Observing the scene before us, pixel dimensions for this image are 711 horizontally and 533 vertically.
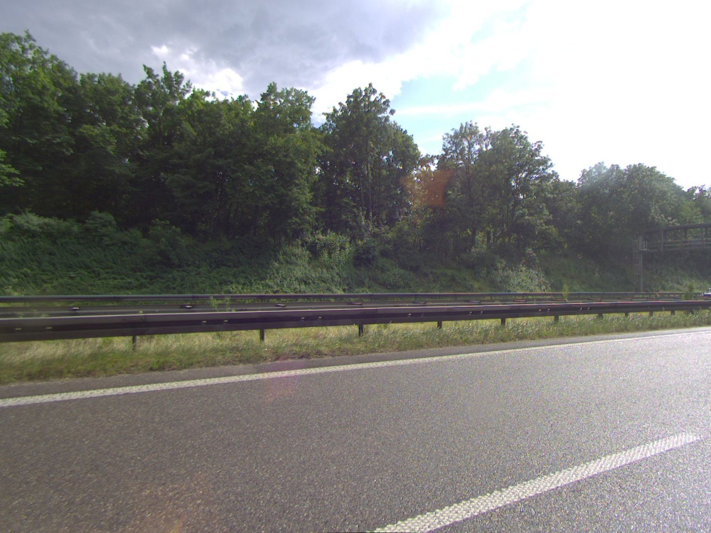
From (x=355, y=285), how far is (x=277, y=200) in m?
8.83

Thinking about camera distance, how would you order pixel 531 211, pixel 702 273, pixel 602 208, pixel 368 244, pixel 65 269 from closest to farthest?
1. pixel 65 269
2. pixel 368 244
3. pixel 531 211
4. pixel 602 208
5. pixel 702 273

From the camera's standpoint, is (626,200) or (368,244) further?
(626,200)

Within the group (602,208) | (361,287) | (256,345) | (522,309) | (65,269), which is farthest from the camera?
(602,208)

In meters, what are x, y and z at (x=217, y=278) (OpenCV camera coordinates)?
(-9.56, 0.79, 30.98)

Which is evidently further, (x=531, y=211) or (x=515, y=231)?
(x=515, y=231)

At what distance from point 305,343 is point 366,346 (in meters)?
1.12

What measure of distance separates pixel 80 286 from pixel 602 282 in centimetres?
5255

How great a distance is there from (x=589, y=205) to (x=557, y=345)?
2174 inches

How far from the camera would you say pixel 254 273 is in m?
32.5

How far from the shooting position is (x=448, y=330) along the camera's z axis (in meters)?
9.13

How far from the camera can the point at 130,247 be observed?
3075 cm

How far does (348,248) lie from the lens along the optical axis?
38983mm

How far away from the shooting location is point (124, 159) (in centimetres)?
3696

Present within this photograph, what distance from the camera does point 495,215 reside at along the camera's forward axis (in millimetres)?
55848

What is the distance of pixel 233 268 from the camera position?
106ft

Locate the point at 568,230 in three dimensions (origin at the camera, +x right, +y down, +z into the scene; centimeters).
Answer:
(2879, -461, 5781)

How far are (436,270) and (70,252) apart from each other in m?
28.5

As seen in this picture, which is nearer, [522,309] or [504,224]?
[522,309]

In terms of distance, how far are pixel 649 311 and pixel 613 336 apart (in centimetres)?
508

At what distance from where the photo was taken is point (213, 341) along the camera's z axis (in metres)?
7.39

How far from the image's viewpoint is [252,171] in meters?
33.2

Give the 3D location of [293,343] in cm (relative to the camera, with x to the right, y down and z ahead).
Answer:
(-106, 127, 760)
